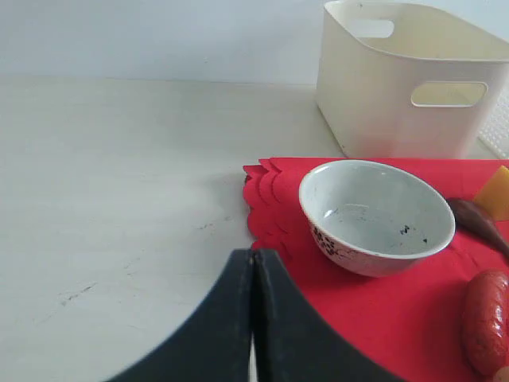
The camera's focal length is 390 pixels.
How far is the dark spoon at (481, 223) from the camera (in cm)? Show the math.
Physical size ≈ 2.4 cm
Edge pixels: (474, 234), (487, 214)
Size in pixels = √((487 - 474)² + (234 - 214)²) = 24 px
Distance = focal length · physical size / size in pixels = 390 · 2.4 / 24 = 39.0 cm
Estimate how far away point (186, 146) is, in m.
0.50
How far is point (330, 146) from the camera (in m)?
0.51
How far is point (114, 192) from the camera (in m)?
0.42
